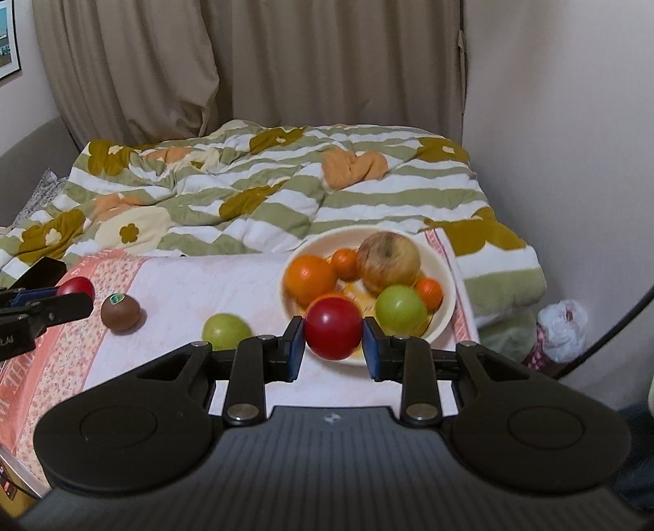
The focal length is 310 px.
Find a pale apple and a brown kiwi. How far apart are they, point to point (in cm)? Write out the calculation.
Pale apple: pixel (388, 261), depth ≈ 31.9 cm
Brown kiwi: pixel (121, 312), depth ≈ 31.8 cm
Offset in the image plane ≈ 33.6 cm
Depth offset = 31.9 − 31.8 = 0.1 cm
Total distance = √(offset in the image plane² + depth offset²) = √(33.6² + 0.1²) = 33.6 cm
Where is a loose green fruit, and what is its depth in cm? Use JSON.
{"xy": [226, 330], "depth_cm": 28.4}
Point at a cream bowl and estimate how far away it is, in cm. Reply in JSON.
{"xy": [447, 278], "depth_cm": 33.1}
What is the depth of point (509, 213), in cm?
91.5
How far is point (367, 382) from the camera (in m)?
0.281
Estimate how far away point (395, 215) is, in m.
0.762
